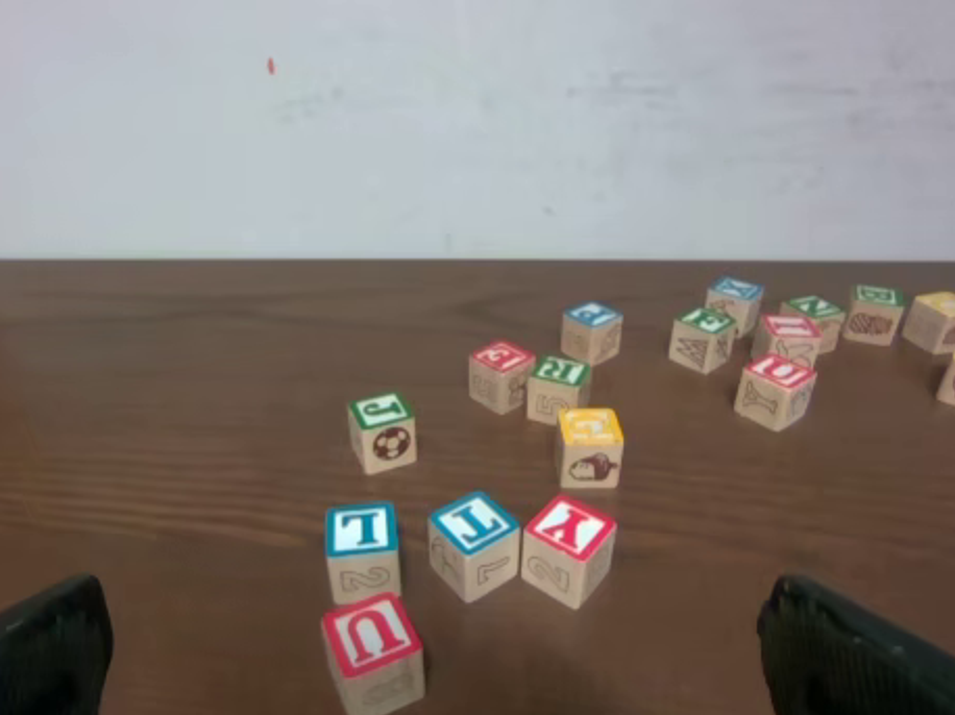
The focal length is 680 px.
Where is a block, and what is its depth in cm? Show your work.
Pixel: (570, 534)
Endpoints: (544, 593), (587, 508)
Apparent size = sqrt((587 - 544)**2 + (593 - 508)**2) = 95 px
True size ~ 4.2 cm
Depth = focal length * true size / apparent size = 680 * 4.2 / 95 = 30.1 cm
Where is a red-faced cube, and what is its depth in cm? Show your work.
Pixel: (499, 363)
Endpoints: (490, 409), (506, 342)
Apparent size = sqrt((506 - 490)**2 + (409 - 342)**2) = 69 px
True size ~ 4.3 cm
Depth = focal length * true size / apparent size = 680 * 4.3 / 69 = 42.4 cm
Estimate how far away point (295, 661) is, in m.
0.27
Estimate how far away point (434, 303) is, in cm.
54.4
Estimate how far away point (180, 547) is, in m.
0.33
